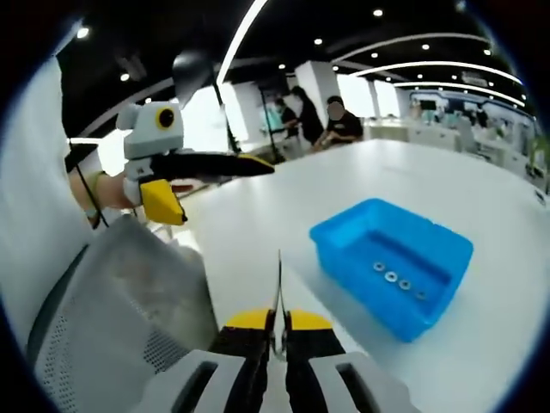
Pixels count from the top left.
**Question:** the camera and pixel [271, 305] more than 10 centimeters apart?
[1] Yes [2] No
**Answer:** 1

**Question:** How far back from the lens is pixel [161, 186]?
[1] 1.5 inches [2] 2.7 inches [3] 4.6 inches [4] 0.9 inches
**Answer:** 3

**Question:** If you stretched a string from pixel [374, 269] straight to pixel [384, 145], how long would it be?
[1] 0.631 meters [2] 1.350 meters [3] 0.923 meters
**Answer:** 3

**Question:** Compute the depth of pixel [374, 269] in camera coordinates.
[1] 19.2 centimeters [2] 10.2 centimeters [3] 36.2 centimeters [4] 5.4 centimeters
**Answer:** 1

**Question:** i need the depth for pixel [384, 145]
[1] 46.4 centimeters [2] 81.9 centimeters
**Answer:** 2

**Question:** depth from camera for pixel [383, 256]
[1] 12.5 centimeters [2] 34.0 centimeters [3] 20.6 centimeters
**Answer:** 3

